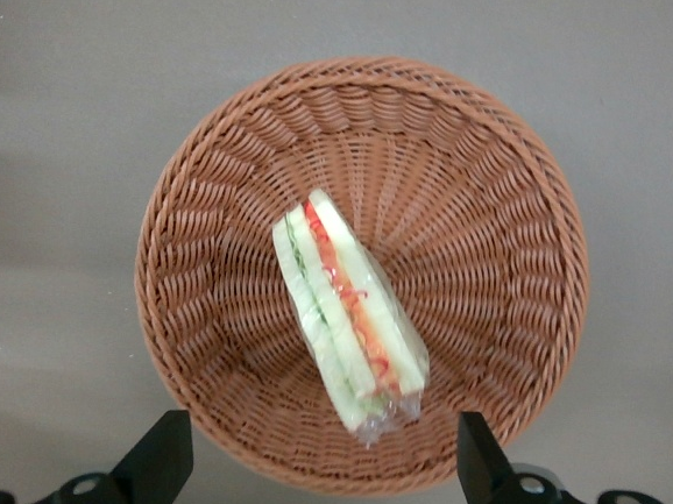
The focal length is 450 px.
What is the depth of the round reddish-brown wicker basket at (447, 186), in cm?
29.1
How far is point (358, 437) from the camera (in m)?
0.23
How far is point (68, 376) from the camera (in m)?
0.36
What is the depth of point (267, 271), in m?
0.33
